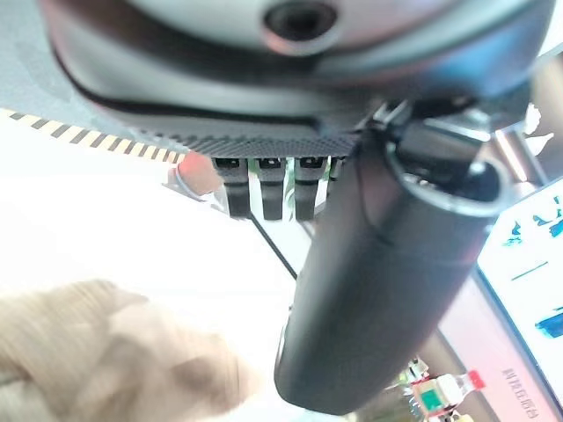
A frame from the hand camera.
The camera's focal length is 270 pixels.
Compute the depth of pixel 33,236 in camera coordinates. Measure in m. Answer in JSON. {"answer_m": 0.189}
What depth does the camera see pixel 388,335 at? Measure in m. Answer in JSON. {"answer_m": 0.063}
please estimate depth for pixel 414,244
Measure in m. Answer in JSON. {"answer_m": 0.048}
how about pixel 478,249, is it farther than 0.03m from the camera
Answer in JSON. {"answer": true}
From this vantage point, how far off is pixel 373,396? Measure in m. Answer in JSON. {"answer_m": 0.079}
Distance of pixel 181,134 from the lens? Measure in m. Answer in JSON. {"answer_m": 0.064}
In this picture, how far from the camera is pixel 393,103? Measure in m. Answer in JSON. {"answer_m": 0.051}
